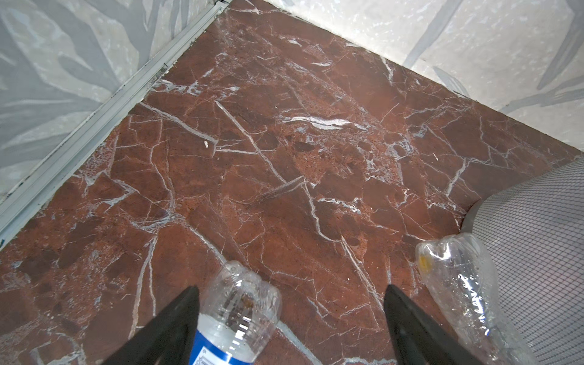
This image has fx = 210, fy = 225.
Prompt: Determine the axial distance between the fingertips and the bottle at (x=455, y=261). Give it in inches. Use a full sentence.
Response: The approach depth from the fingertips to the bottle at (x=455, y=261) is about 3.3 in.

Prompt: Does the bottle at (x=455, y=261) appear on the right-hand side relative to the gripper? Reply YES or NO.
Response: YES

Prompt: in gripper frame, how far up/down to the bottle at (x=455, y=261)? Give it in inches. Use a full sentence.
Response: For the arm to point straight at the bottle at (x=455, y=261), its up/down shift in gripper coordinates is 2.7 in down.

